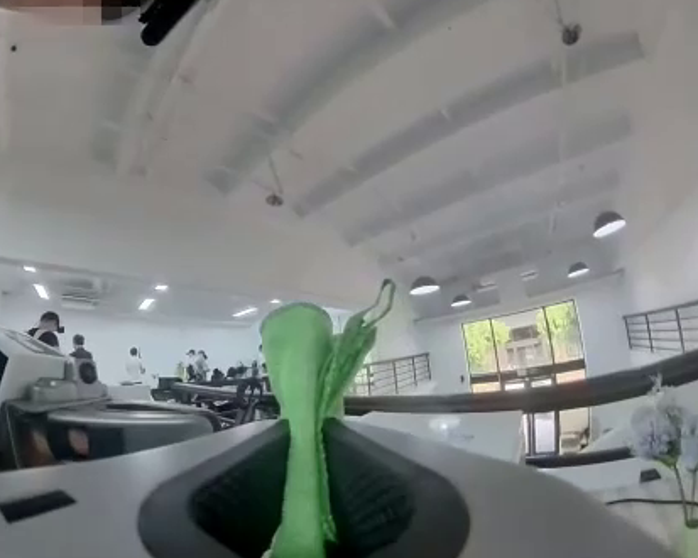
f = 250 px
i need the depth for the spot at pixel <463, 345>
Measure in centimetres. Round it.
577
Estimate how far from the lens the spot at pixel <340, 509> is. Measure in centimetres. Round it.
8
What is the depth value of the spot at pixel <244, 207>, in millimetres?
3396
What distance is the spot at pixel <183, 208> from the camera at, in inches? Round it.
106
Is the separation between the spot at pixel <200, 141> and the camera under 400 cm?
yes
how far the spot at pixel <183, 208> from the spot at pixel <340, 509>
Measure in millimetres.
3424
